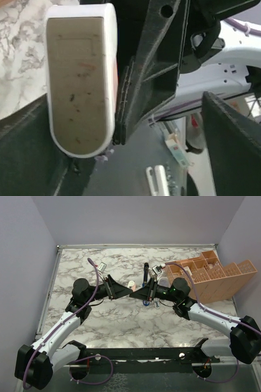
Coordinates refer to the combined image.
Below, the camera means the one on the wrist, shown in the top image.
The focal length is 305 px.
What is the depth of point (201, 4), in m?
0.279
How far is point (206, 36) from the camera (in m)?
0.338
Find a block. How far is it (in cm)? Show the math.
Position in the image: (78, 78)
Edges: (80, 5), (84, 157)
Size in pixels = sqrt((84 - 80)**2 + (157 - 5)**2) = 152 px
Physical size ~ 6.6 cm
Distance from the camera = focal length * physical size / size in pixels = 305 * 6.6 / 152 = 13.2 cm
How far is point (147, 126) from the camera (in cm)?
92.0
